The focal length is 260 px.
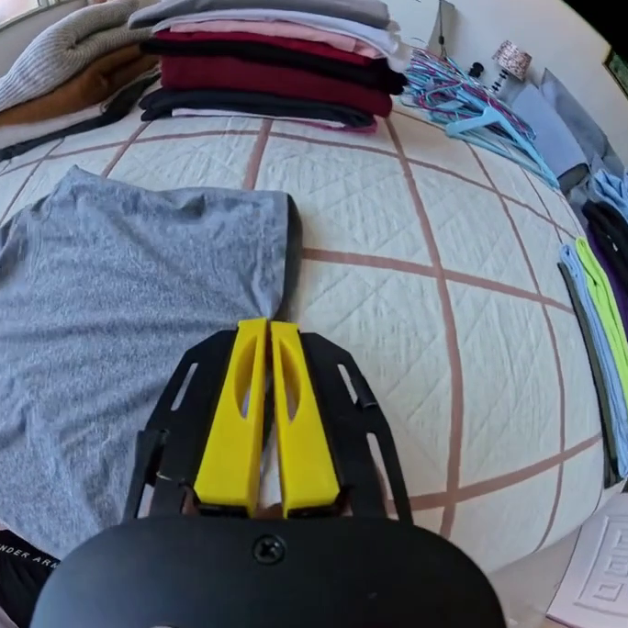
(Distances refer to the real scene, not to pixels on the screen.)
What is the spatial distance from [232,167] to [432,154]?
1.063ft

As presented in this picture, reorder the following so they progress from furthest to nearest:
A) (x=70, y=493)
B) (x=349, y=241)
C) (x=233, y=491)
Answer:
(x=349, y=241)
(x=70, y=493)
(x=233, y=491)

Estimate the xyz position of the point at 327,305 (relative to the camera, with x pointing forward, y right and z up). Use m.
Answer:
(0.219, 0.011, 0.008)

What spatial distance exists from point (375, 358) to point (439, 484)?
0.405 feet

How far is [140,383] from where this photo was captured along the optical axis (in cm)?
15.6

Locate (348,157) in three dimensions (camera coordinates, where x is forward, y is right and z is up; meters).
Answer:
(0.318, 0.051, 0.208)

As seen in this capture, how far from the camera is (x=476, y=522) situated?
16.8 centimetres

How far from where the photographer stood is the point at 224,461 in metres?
0.058

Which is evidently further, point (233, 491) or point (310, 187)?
point (310, 187)

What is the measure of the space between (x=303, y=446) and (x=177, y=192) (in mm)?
252

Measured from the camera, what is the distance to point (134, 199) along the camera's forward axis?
20.2 centimetres

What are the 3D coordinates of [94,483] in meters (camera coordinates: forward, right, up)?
(0.119, -0.165, -0.123)

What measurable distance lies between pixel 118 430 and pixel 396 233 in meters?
0.313

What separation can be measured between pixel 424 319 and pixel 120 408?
267 millimetres

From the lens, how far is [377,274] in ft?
0.796

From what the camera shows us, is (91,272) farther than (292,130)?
No

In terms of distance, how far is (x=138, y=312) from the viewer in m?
0.173

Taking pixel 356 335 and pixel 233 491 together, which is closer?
pixel 233 491

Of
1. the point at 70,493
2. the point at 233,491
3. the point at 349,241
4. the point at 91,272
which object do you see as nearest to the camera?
the point at 233,491

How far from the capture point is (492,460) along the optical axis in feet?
0.633

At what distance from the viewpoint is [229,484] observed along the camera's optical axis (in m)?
0.053

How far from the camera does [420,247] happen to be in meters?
0.270

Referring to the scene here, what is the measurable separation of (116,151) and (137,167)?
84 millimetres
